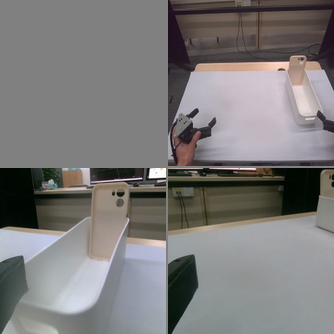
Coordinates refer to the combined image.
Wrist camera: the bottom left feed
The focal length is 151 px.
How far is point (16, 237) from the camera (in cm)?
54.2
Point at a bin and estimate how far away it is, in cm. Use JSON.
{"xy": [75, 282], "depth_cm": 29.3}
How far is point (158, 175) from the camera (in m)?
1.493
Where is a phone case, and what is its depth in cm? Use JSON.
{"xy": [109, 220], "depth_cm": 33.8}
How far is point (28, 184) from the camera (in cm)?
134.9
